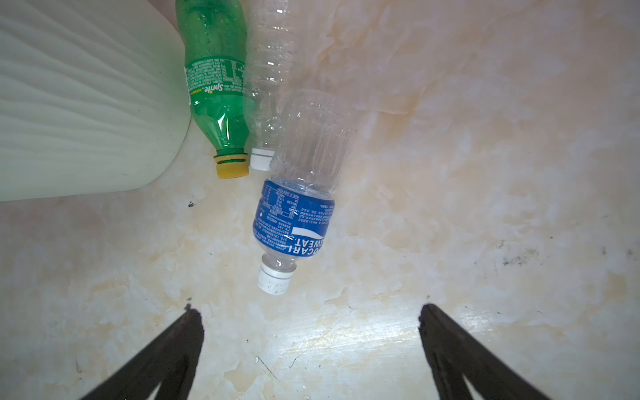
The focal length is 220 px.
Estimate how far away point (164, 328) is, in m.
0.280
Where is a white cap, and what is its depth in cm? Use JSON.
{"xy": [274, 279], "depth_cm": 19.2}
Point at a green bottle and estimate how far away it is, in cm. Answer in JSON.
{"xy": [212, 24], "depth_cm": 19.7}
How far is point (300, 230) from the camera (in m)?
0.172
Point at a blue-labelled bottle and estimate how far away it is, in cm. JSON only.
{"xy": [296, 204], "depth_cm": 17.0}
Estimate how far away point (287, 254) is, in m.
0.175
